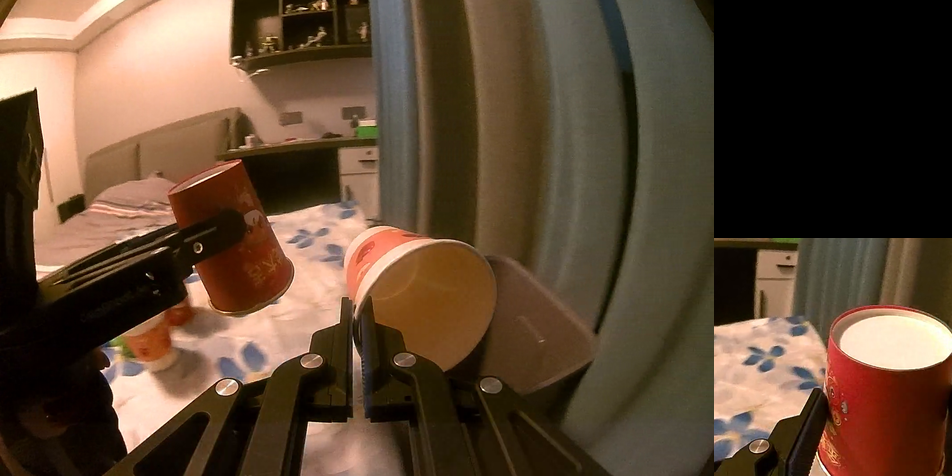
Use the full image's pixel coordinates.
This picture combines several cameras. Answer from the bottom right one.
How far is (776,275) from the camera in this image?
135.5cm

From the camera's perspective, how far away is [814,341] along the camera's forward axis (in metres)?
0.585

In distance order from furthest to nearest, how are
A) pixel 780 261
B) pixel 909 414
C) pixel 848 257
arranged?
pixel 780 261 → pixel 848 257 → pixel 909 414

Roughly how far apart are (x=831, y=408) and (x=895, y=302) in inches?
15.90

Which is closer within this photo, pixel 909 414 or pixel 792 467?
pixel 792 467

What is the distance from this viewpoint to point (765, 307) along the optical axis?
55.84 inches

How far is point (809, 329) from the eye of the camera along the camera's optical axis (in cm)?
61.5

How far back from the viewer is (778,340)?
586mm

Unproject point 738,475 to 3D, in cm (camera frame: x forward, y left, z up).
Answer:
(7.2, 2.9, -3.4)

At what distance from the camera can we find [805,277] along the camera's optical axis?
1.183 m

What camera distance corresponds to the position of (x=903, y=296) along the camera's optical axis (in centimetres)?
46.5

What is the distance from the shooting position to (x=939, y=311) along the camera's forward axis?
463 millimetres

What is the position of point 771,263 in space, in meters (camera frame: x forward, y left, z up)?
(1.323, 0.325, 0.462)

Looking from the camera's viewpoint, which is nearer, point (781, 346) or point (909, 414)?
point (909, 414)

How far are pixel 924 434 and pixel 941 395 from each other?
1.8 cm

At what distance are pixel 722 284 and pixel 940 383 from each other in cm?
151.8

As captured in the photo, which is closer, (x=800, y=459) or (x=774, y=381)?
(x=800, y=459)

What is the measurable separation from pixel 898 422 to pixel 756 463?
0.179 feet

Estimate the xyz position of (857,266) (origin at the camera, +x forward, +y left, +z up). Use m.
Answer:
(0.638, -0.057, 0.216)

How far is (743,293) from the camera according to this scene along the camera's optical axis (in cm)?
140.8

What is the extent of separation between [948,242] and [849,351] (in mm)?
407

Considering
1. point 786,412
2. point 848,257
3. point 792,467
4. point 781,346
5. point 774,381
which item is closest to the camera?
point 792,467

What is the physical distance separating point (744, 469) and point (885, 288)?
527 millimetres
